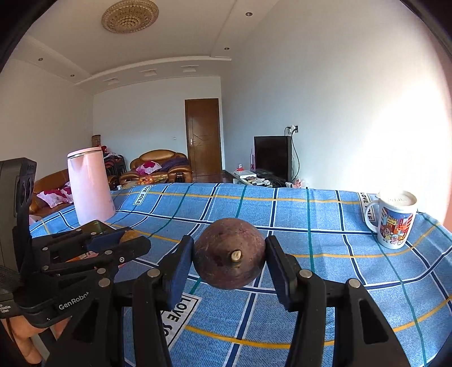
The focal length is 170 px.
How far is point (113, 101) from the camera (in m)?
3.311
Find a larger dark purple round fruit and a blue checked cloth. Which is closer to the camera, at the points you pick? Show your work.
Larger dark purple round fruit: pixel (229, 250), depth ~ 9.5 cm
Blue checked cloth: pixel (242, 326), depth ~ 14.6 cm
Compare the depths: 9.5 < 14.6
Answer: larger dark purple round fruit
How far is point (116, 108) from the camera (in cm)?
339.4
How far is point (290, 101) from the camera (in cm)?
154.8
